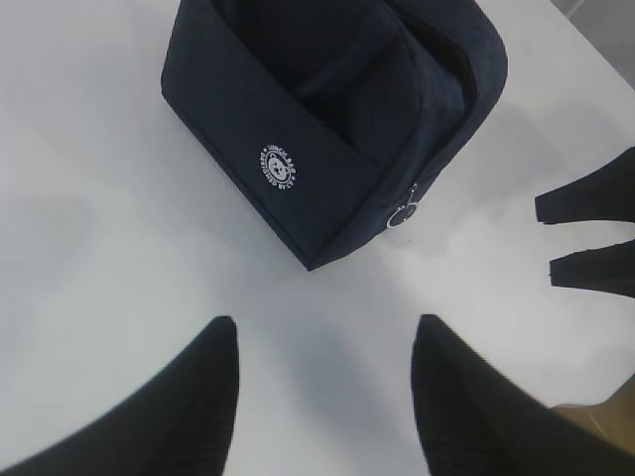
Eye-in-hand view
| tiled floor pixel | Not in this picture. |
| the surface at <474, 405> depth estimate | 80 millimetres. |
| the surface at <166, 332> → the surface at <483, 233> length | 299 millimetres. |
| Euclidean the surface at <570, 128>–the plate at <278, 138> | Not in this picture. |
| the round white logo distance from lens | 343 millimetres. |
